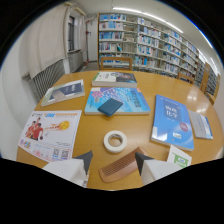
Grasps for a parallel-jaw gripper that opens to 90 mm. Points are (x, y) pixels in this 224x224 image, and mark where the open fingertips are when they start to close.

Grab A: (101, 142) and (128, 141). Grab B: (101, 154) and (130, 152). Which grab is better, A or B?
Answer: A

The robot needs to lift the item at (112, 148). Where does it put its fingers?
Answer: [[100, 140], [130, 143]]

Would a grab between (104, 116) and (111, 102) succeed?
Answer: No

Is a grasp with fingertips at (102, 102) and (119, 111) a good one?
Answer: Yes

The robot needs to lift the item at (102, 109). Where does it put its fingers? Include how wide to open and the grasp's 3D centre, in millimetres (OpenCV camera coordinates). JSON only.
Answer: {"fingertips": [[102, 102], [119, 111]], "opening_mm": 82, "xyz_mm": [-5, -22, 334]}

